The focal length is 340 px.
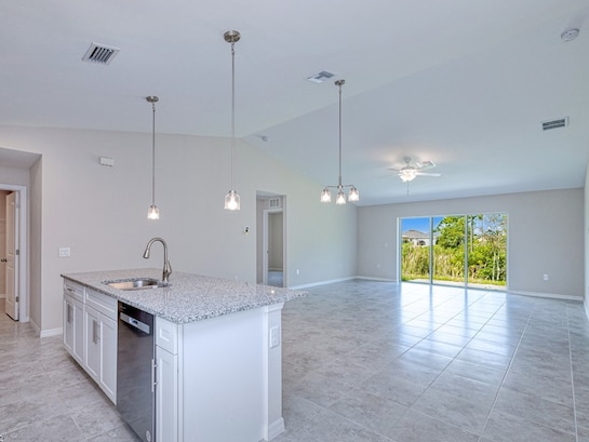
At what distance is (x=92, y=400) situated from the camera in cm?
268

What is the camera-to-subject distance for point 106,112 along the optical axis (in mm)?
3900

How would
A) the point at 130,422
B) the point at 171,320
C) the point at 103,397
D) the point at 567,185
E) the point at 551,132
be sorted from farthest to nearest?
1. the point at 567,185
2. the point at 551,132
3. the point at 103,397
4. the point at 130,422
5. the point at 171,320

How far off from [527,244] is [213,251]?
6.98 m

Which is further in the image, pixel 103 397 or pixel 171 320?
pixel 103 397

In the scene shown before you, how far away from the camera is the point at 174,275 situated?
12.1 ft

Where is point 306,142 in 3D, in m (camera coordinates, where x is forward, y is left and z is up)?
(6.61, -0.22, 1.52)

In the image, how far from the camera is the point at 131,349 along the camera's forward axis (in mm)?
2189

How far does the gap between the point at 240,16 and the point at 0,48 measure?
1.65m

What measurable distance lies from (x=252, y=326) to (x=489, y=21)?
284 centimetres

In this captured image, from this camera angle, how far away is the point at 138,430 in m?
2.10

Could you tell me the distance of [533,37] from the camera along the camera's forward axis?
10.7 ft

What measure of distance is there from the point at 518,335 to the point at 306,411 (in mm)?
3645

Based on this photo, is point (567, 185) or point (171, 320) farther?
point (567, 185)

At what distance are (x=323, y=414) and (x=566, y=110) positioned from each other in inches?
190

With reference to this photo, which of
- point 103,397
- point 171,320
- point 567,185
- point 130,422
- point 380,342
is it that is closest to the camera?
point 171,320

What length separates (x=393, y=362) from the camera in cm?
367

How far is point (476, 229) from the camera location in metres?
8.87

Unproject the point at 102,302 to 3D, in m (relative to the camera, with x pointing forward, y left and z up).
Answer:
(2.61, 1.52, -0.64)

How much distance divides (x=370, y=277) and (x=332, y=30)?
8.79 m

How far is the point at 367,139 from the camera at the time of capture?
599 centimetres

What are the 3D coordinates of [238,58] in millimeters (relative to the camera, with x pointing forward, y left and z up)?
(2861, 477, 1362)
